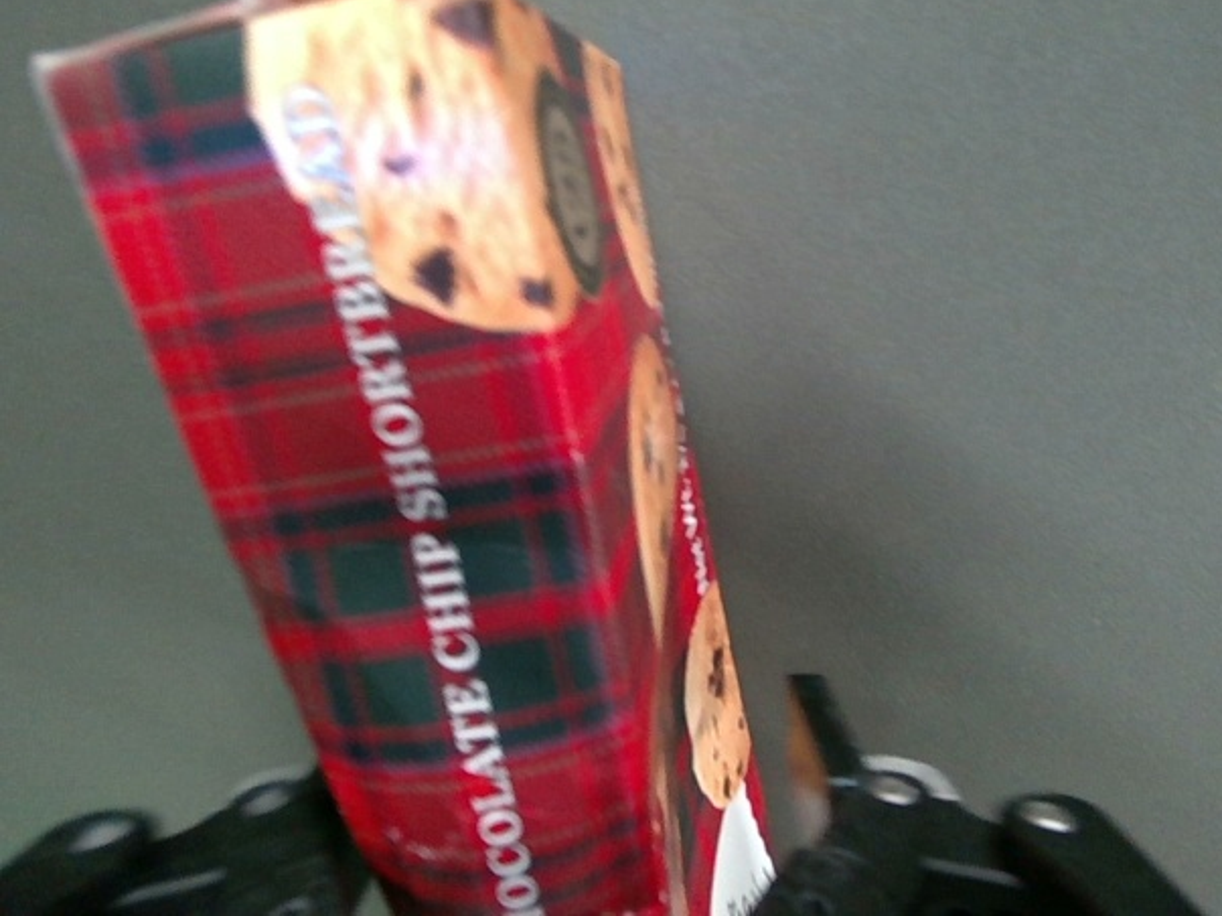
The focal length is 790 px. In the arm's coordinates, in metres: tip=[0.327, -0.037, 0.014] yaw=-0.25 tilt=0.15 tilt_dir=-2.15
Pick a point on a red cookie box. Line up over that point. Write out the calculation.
Red cookie box: pixel (446, 450)
Going straight down, the gripper lands at: (604, 646)
Offset right in the image ≈ -0.004 m
Offset up in the image ≈ 0.076 m
Image right, in the arm's axes = (cos(yaw), sin(yaw)) = (cos(-0.25), sin(-0.25)) = (0.969, -0.247)
Image up, in the arm's axes = (-sin(yaw), cos(yaw)) = (0.247, 0.969)
Move = offset right × image right + offset up × image up = -0.004 × (0.969, -0.247) + 0.076 × (0.247, 0.969) = (0.015, 0.075) m
Target = tip + move = (0.327, -0.037) + (0.015, 0.075) = (0.342, 0.038) m
Length of the move = √(0.015² + 0.075²) = 0.076 m
Lined up before the move (within 0.02 m)? 0.076 ≥ 0.02, so no
